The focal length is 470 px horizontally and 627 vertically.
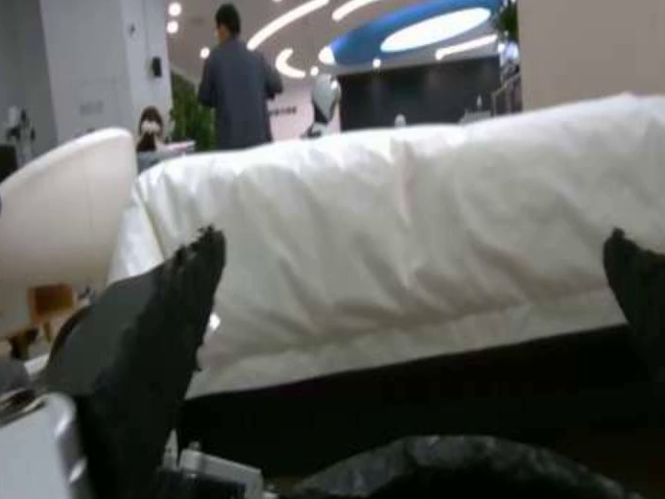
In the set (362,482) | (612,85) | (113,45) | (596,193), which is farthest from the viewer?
(113,45)

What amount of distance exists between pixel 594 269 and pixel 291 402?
0.437 metres

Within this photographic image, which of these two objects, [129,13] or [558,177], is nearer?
[558,177]

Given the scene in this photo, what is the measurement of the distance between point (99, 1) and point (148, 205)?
5.238 metres

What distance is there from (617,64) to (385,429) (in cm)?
273.7

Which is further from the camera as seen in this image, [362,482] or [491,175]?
[491,175]

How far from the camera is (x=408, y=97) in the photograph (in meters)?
5.531

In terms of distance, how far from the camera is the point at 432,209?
606 millimetres

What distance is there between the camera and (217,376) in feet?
2.103

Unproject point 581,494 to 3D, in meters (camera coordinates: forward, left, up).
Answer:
(0.246, -0.138, -0.102)

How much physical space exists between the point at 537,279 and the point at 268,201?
0.364m

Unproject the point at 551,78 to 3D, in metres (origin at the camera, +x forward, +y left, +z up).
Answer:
(3.466, -1.696, 0.996)

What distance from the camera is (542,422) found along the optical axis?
0.671m

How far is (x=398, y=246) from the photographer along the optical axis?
0.608 metres

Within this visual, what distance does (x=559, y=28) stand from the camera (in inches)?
128.50

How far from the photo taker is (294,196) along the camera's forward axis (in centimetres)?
62.3

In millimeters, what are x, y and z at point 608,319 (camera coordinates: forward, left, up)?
(592, -371, -70)

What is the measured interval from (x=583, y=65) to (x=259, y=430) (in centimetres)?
314.2

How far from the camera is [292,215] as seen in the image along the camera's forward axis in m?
0.620

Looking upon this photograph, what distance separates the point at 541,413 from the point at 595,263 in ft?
0.629

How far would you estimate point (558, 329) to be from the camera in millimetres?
598

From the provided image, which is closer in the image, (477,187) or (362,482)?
(362,482)

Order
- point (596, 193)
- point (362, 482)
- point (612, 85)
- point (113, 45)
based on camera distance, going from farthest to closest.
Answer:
1. point (113, 45)
2. point (612, 85)
3. point (596, 193)
4. point (362, 482)
